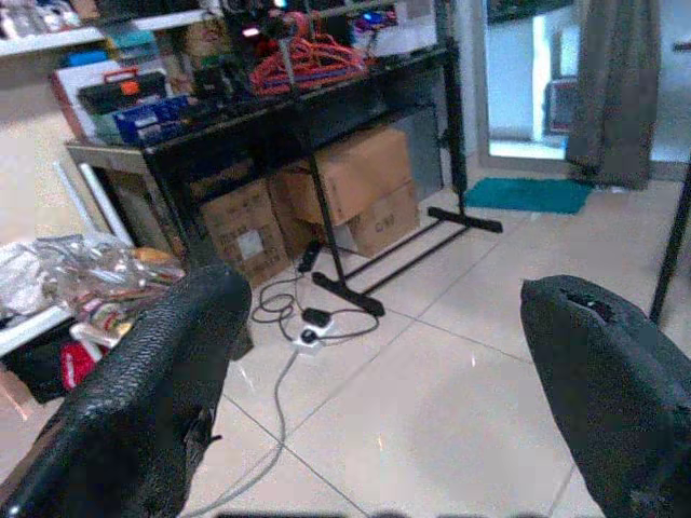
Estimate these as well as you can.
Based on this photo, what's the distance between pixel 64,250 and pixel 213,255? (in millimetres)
Straight line: 384 millimeters.
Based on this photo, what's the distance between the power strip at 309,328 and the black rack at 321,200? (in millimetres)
Straight line: 386 millimeters.
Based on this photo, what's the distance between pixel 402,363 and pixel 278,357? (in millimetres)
Straight line: 373 millimeters.
